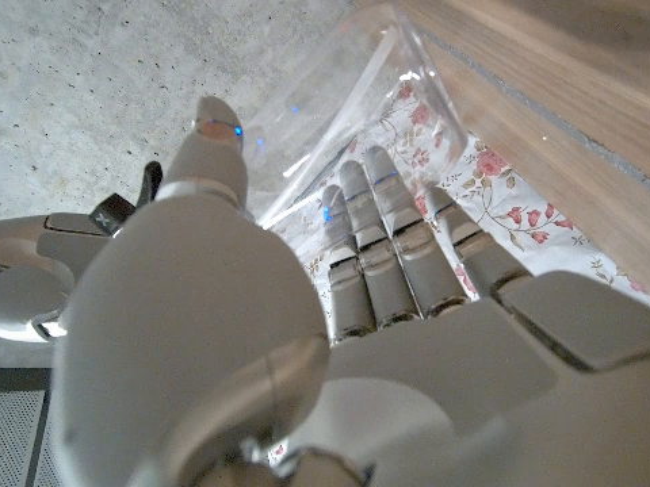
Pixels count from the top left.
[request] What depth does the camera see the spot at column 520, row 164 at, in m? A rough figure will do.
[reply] about 0.43 m
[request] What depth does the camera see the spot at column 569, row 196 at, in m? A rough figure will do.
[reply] about 0.34 m
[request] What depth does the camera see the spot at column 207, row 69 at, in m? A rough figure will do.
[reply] about 0.68 m
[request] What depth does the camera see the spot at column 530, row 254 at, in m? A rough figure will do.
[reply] about 0.45 m
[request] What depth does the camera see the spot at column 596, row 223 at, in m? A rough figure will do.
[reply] about 0.33 m
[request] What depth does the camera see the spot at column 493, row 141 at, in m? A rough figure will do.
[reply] about 0.47 m
